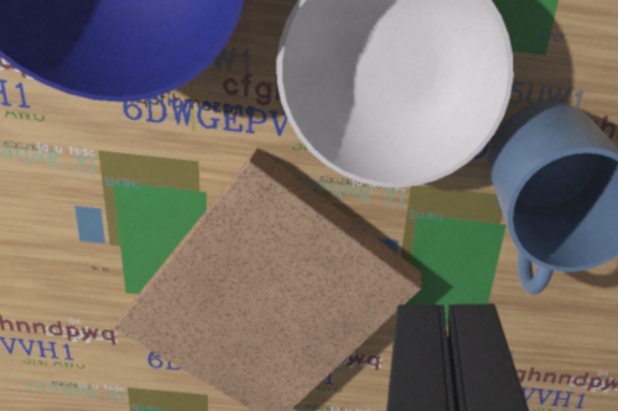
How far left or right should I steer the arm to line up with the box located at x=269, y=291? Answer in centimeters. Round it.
Probably 10cm left.
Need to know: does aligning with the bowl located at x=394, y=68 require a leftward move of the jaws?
yes
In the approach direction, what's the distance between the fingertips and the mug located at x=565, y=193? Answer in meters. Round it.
Approx. 0.29m.
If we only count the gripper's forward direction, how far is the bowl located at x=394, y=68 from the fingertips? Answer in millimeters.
Looks like 287mm.
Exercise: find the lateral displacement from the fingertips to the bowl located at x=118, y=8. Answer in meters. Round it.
Just about 0.18m left.
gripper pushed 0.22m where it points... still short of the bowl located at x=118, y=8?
yes
